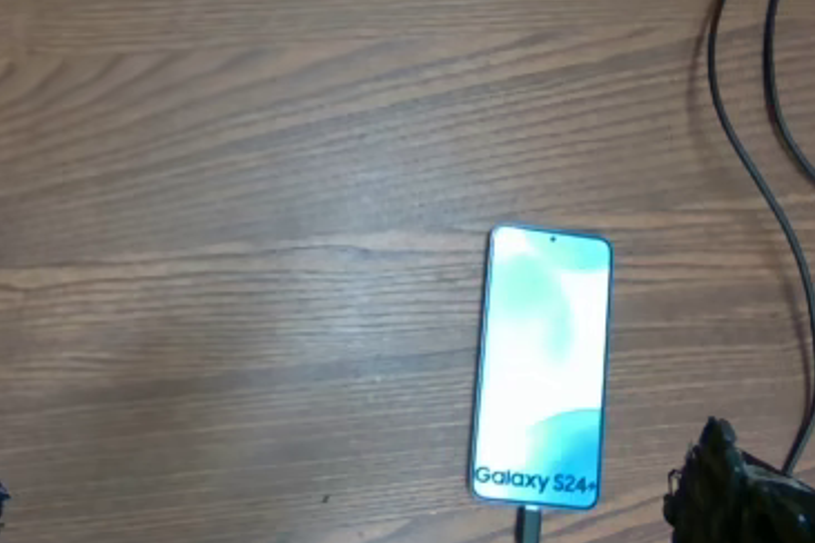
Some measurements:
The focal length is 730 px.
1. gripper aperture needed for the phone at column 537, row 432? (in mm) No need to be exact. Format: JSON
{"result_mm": 74}
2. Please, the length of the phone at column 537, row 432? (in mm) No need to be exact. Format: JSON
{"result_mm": 156}
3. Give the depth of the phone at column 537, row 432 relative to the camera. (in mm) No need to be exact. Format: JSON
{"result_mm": 413}
